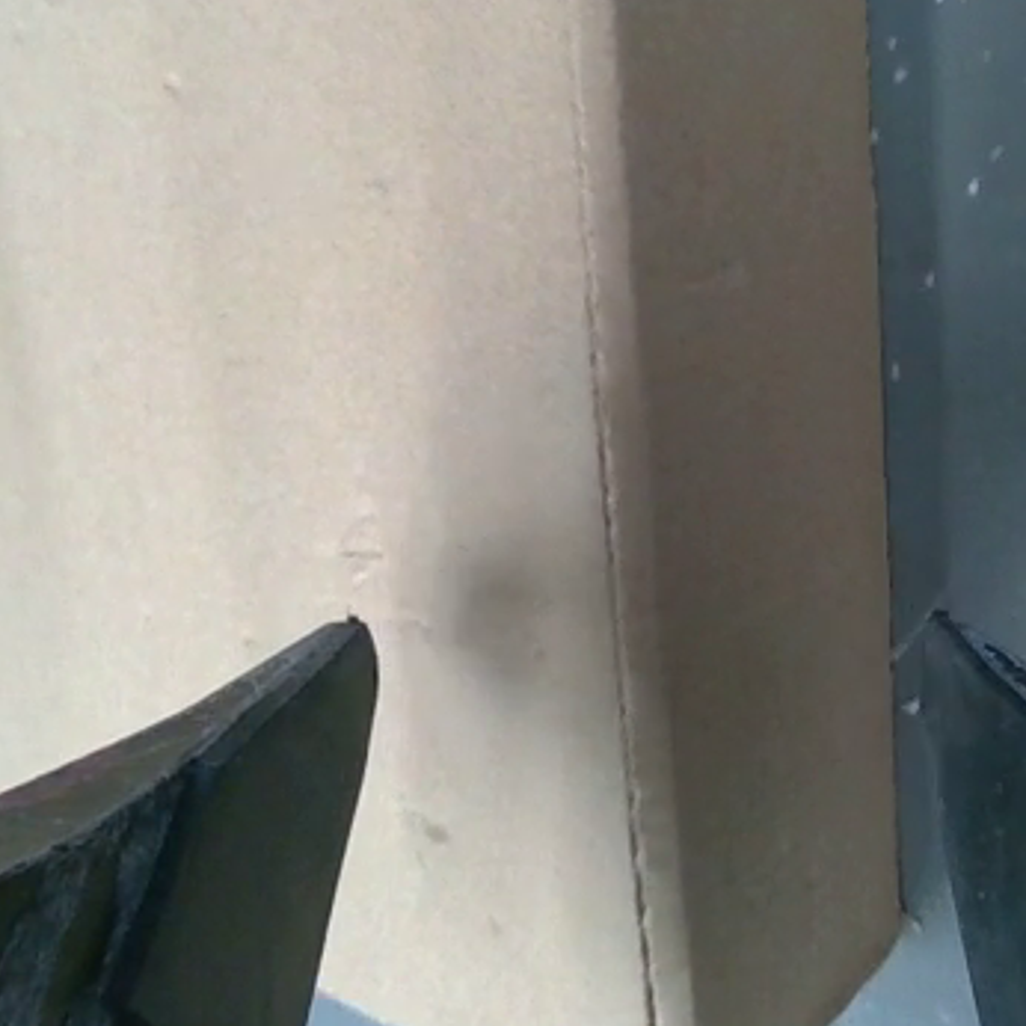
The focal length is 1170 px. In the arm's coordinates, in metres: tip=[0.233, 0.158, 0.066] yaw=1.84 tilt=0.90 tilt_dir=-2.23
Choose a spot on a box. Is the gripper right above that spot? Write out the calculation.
Box: pixel (336, 217)
Spot straight below the gripper: (647, 645)
Error right in the picture ≈ -0.041 m
Error up in the picture ≈ 0.054 m
Picture right, in the arm's axes = (cos(yaw), sin(yaw)) = (cos(1.84), sin(1.84)) = (-0.266, 0.964)
Picture up, in the arm's axes = (-sin(yaw), cos(yaw)) = (-0.964, -0.266)
Move = error right × picture right + error up × picture up = -0.041 × (-0.266, 0.964) + 0.054 × (-0.964, -0.266) = (-0.041, -0.054) m
Goal = tip + move = (0.233, 0.158) + (-0.041, -0.054) = (0.192, 0.104) m
Length of the move = √((-0.041)² + (-0.054)²) = 0.068 m
Lined up (within 0.02 m)? 0.068 ≥ 0.02, so no
